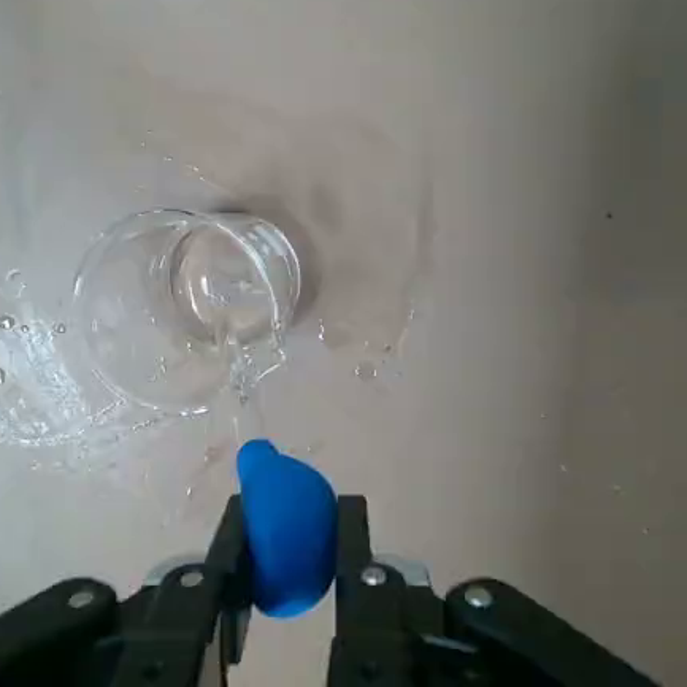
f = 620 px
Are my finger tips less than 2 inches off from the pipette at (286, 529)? yes
